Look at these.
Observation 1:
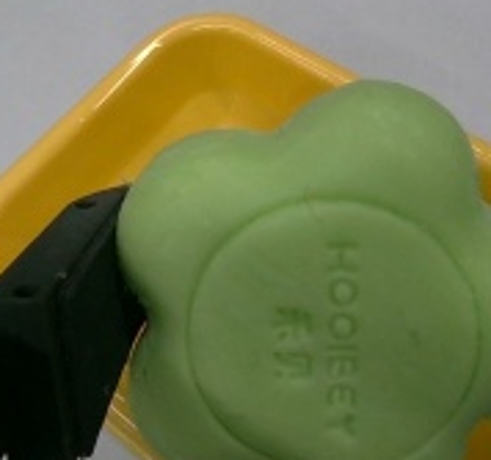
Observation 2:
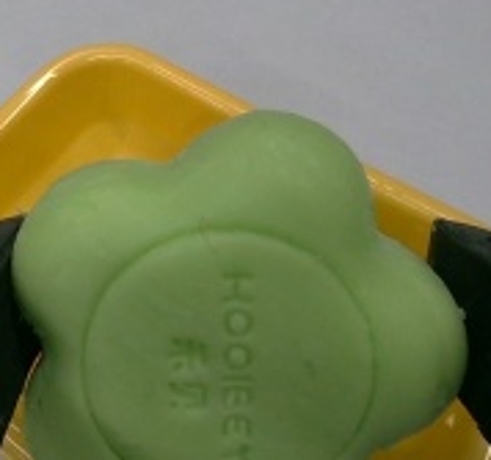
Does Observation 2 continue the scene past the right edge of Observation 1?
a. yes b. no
a

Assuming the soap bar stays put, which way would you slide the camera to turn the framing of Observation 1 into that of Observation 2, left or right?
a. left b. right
b

